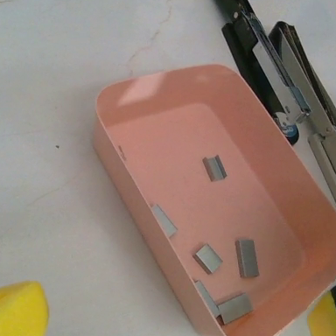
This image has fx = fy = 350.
The distance from the camera to the stapler at (300, 109) comes out to 299 millimeters.
The camera sees pixel (248, 256) at a depth of 245 millimeters.
From the camera's viewpoint, the closer of pixel (172, 15) and pixel (11, 3) is pixel (11, 3).
distance from pixel (160, 181) to the stapler at (300, 109) is roughly 146 millimeters
Looking at pixel (33, 173) and pixel (159, 140), the one further back is pixel (159, 140).
The depth of pixel (160, 181) is 253 millimeters.
Measured in 3D, the distance from pixel (314, 59) to pixel (33, 173) is 359 millimeters.
Along the camera's viewing axis, pixel (314, 59) is 417 millimeters out.
